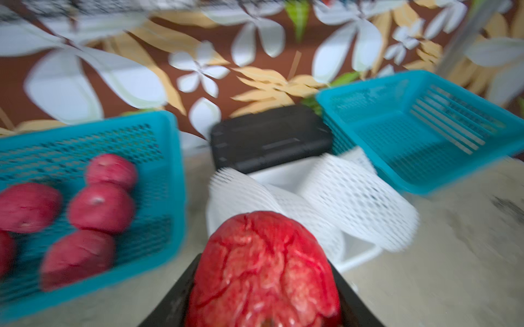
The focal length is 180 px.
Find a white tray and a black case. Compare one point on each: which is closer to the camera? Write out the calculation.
White tray: at (284, 176), depth ≈ 32.1 cm
Black case: at (268, 139), depth ≈ 35.9 cm
Depths: 32.1 < 35.9
Closer to the camera: white tray
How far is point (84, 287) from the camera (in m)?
0.173
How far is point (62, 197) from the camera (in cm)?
33.8
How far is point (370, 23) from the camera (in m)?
0.394
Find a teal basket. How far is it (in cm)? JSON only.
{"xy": [48, 157], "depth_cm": 31.7}
